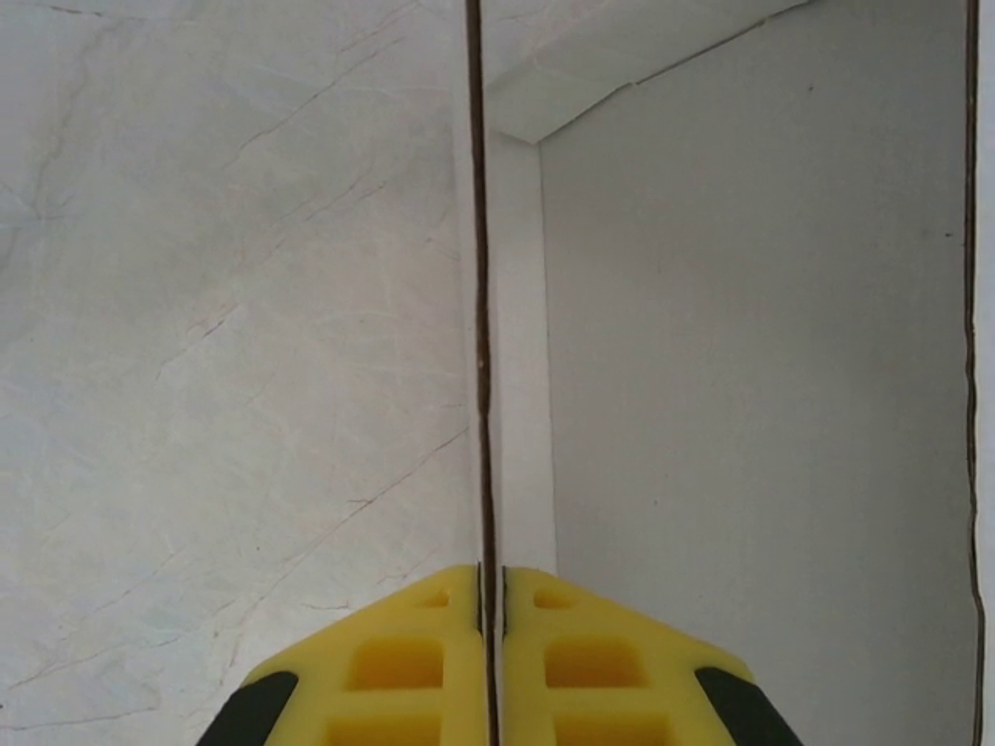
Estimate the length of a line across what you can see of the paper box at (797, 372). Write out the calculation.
Real size ≈ 14.8 cm
Endpoints: (502, 378), (964, 370)
Size in the image = √((964 − 502)² + (378 − 370)²) = 462 px
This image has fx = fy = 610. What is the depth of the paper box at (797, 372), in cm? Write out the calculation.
Depth = focal length × real size / size in the image = 610 × 14.8 / 462 = 19.5 cm
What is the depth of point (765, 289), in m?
0.20
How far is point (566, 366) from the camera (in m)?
0.21
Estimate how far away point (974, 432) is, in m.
0.20
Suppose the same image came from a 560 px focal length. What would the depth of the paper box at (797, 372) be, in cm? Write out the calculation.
Depth = focal length × real size / size in the image = 560 × 14.8 / 462 = 17.9 cm
